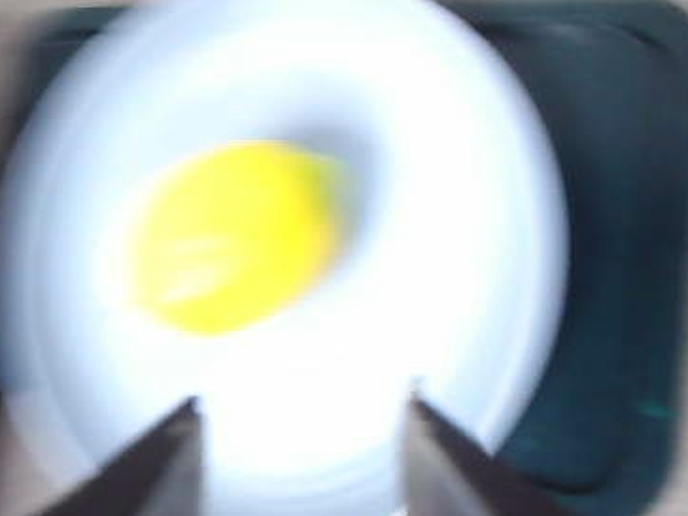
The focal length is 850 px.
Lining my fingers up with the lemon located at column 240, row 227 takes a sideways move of 1.9 centimetres left.
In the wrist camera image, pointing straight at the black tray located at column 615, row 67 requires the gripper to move up.
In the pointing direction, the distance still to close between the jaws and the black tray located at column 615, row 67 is 16.1 centimetres.
